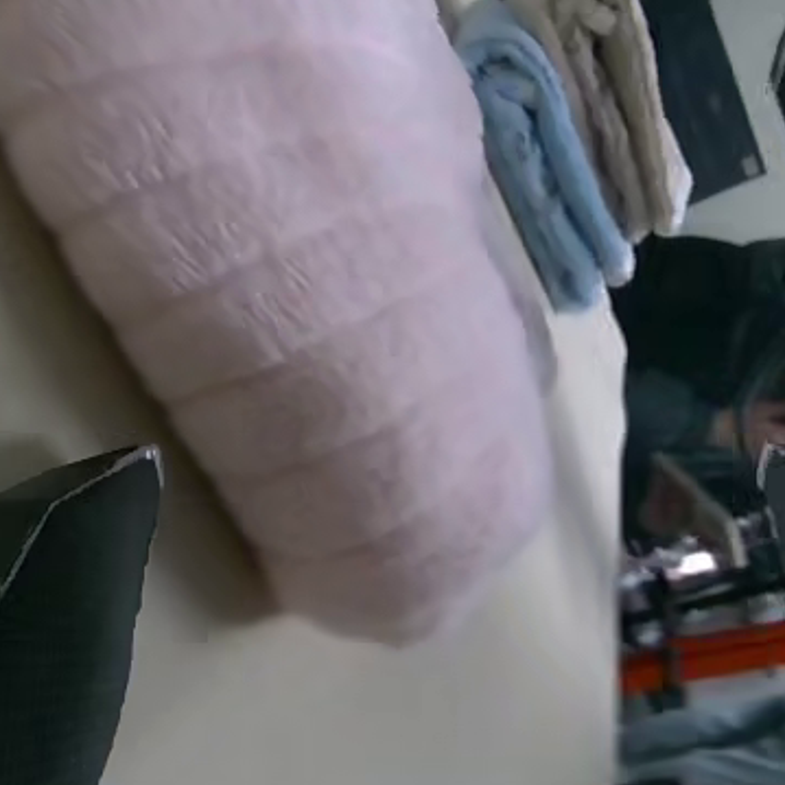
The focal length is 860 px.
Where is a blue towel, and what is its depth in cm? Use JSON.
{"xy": [539, 145], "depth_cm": 43.3}
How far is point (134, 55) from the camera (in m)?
0.087
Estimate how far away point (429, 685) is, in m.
0.167
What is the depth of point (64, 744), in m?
0.072
